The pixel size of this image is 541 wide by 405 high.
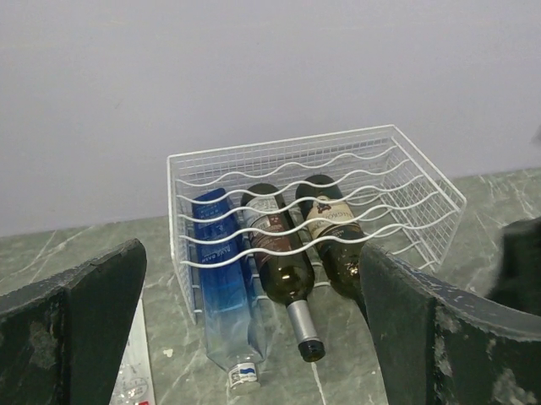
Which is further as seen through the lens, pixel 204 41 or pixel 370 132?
pixel 370 132

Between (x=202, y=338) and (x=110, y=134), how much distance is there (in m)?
0.338

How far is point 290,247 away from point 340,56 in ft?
0.971

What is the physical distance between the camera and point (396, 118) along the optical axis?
2.074 feet

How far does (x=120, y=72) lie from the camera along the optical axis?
1.669 feet

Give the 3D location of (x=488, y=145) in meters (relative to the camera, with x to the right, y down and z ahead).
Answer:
(0.419, -0.110, 0.703)

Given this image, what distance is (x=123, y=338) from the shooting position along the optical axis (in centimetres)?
12.4

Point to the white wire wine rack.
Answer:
[407, 190]

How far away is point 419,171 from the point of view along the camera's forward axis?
1.787ft

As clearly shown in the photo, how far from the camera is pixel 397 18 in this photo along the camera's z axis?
1.734 ft

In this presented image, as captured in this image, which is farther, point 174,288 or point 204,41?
point 174,288

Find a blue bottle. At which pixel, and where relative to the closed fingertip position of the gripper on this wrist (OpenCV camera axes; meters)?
[225, 294], offset (-0.048, 0.096, 0.299)

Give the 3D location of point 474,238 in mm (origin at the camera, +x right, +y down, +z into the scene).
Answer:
(341, 60, 610)

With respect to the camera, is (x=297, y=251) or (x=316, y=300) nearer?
(x=297, y=251)

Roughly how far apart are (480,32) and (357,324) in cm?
48.0

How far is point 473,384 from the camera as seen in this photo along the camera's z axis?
0.069m

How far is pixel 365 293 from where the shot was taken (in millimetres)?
140

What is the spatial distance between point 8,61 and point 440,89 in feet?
2.124

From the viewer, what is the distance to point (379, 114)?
24.43 inches
